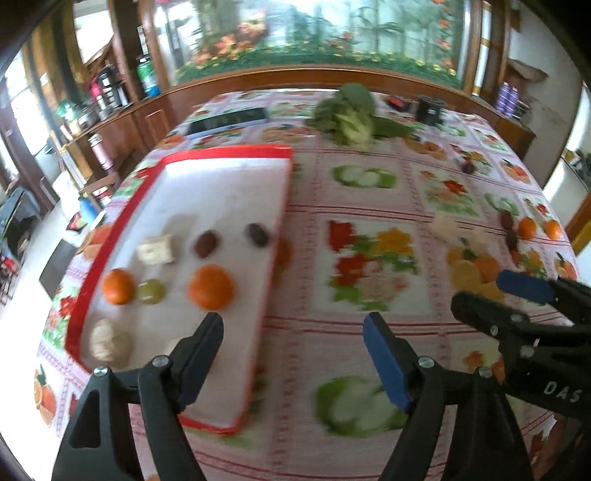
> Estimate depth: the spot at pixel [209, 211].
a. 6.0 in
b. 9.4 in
b
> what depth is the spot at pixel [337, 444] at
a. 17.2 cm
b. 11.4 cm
b
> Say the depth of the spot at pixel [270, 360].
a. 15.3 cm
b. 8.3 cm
a
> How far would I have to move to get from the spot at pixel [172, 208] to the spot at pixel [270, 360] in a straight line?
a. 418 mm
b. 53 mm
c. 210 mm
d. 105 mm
c
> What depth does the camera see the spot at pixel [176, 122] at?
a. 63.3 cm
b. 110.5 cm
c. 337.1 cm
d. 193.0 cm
b
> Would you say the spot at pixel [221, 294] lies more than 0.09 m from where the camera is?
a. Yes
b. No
a
